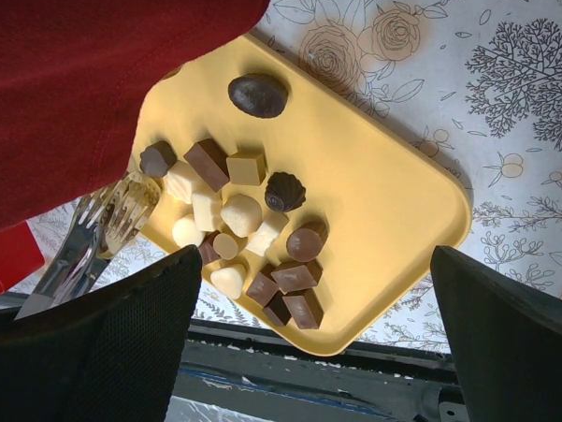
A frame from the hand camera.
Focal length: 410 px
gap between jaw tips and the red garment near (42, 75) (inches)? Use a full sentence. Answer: The distance separating the red garment near (42, 75) from the fingertips is 4.0 inches.
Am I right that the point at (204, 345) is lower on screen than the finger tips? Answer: Yes.
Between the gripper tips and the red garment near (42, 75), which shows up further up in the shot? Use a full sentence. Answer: In the shot, the red garment near (42, 75) appears further up.
